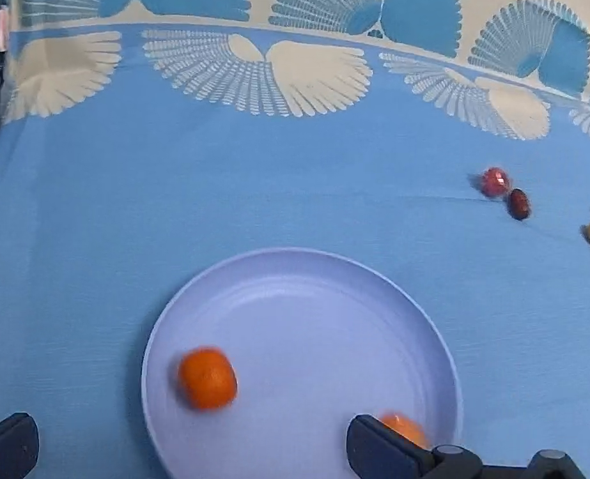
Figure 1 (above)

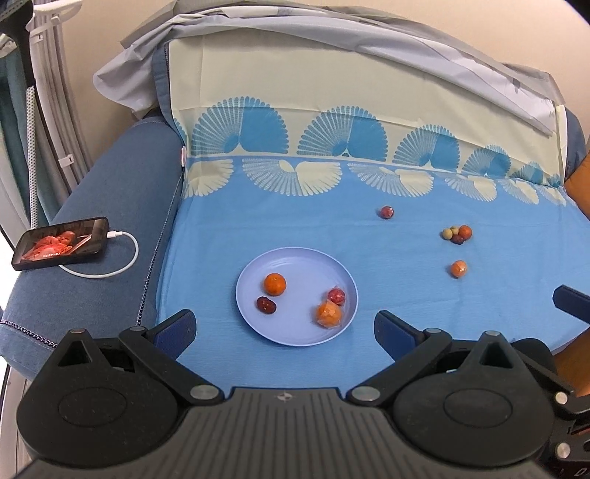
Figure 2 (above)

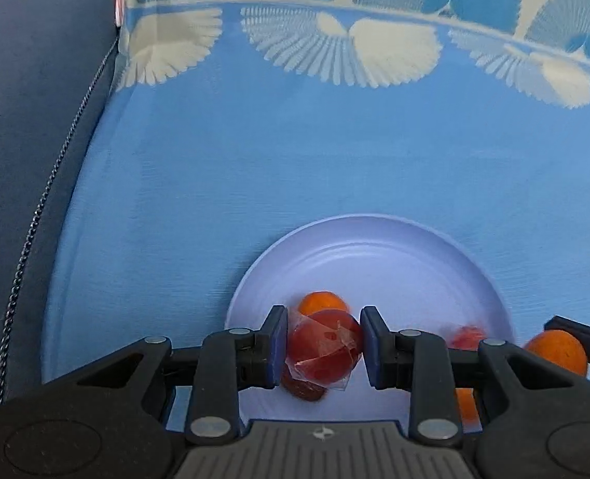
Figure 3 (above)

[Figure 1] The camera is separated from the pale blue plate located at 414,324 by 321 mm.
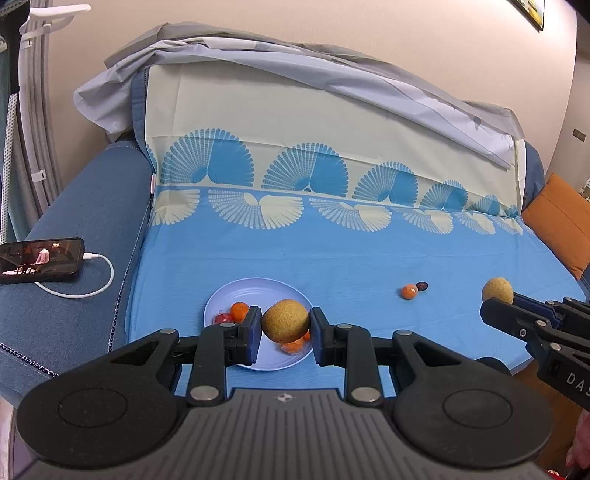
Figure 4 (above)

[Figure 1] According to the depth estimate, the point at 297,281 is 332 mm from the camera.
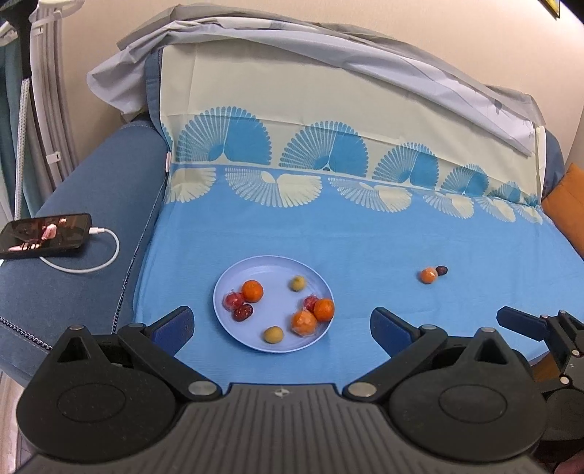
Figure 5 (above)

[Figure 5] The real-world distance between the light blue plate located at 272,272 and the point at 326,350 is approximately 177 mm.
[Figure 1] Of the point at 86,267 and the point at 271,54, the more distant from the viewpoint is the point at 271,54.
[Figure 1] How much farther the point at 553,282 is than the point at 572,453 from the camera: 115 mm.
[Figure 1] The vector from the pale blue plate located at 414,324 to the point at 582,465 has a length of 186 mm.
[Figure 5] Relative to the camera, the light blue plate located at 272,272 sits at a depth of 501 mm.
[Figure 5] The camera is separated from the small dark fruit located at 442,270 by 549 mm.
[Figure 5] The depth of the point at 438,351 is 75 mm.
